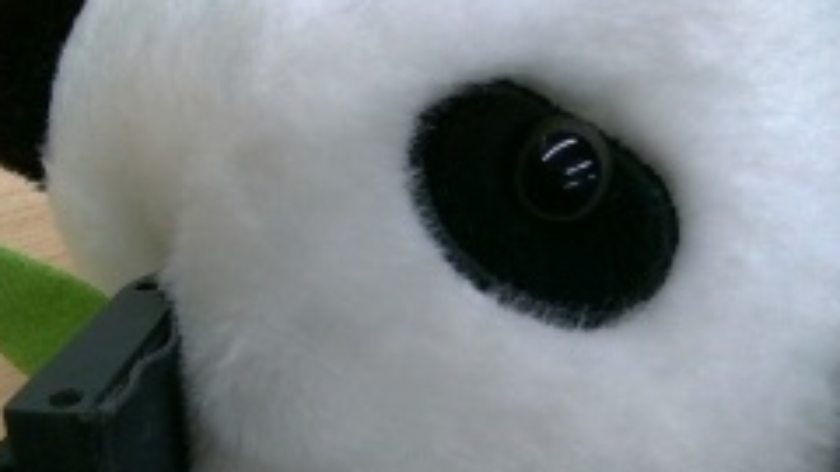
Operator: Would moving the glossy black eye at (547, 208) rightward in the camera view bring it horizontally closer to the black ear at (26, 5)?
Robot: no
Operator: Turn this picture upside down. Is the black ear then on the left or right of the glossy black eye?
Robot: right
